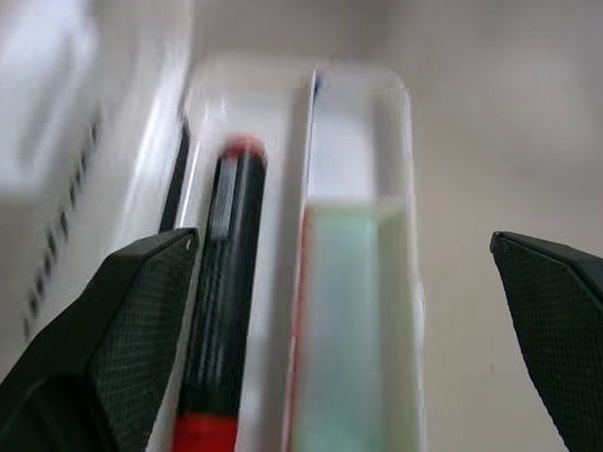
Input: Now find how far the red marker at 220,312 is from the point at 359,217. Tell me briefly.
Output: My estimate is 5.6 cm.
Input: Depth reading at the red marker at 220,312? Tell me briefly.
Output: I'd say 13.1 cm.
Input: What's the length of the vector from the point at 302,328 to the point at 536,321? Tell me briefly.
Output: Somewhere around 7.2 cm.
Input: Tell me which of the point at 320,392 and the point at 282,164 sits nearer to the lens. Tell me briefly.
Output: The point at 320,392 is closest.
